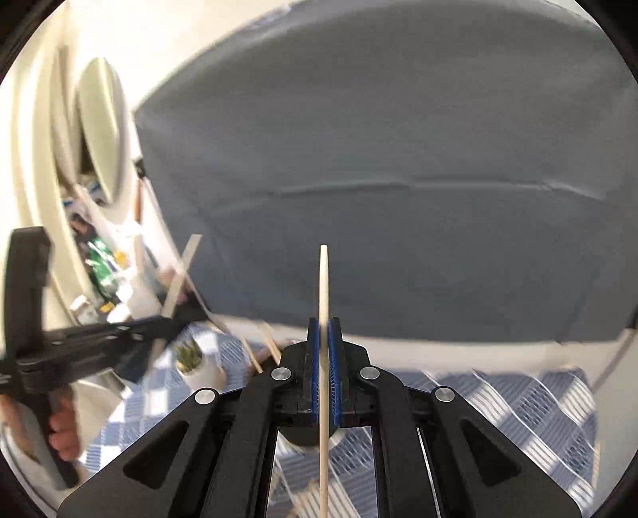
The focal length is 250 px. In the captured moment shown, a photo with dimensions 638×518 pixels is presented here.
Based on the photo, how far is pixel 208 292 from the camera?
63.1cm

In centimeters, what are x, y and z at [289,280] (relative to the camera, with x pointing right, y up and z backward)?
(-5.5, -2.8, -47.1)

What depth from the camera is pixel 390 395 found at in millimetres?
66

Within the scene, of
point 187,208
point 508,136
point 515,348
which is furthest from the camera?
point 187,208

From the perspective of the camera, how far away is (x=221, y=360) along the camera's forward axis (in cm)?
50.3

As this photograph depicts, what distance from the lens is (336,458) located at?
285 mm

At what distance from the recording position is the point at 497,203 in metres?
0.252

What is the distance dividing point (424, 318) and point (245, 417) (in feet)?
1.318

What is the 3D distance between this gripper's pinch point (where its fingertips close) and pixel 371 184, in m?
0.244

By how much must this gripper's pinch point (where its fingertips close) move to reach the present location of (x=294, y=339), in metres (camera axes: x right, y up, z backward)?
(-0.058, -0.136, -0.425)

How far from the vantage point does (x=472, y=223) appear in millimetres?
281

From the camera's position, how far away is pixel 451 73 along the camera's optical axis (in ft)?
0.624

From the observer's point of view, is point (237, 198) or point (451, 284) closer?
point (451, 284)

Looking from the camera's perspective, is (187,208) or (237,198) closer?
(237,198)

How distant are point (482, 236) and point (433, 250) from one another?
77 millimetres

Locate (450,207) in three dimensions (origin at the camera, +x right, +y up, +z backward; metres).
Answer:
(0.174, 0.076, -0.284)

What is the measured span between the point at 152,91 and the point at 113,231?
656 millimetres

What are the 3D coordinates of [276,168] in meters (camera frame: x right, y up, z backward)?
(-0.064, 0.148, -0.352)

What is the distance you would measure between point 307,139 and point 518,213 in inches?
12.15

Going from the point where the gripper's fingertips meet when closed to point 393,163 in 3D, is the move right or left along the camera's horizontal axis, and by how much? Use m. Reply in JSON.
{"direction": "right", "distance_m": 0.094}

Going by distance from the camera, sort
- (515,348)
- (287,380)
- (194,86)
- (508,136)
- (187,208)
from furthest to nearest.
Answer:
(187,208) → (515,348) → (194,86) → (508,136) → (287,380)

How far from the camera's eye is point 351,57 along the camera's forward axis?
22.3cm

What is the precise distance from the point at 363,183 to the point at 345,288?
0.189 m

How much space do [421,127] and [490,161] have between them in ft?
0.320

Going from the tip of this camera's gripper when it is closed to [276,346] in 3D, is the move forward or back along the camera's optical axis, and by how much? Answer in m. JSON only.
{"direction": "forward", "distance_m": 0.179}

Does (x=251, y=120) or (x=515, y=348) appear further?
(x=515, y=348)

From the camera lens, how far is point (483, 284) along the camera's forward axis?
1.044ft
